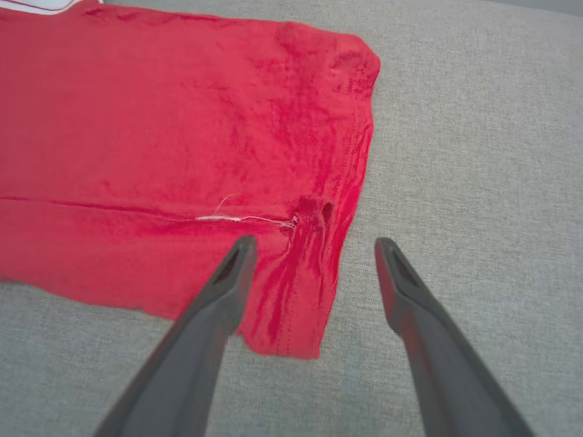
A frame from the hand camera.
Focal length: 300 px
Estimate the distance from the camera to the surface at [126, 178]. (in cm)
Roughly 18.7 cm.

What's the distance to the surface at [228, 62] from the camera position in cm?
21.7 cm.

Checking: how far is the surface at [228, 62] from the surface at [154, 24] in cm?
It comes to 7.6 cm.

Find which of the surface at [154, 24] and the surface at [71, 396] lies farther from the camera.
It's the surface at [154, 24].

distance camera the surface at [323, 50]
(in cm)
Approximately 21.0 cm.

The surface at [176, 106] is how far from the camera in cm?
Roughly 20.6 cm.

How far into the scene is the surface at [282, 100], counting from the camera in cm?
Its depth is about 20.3 cm.

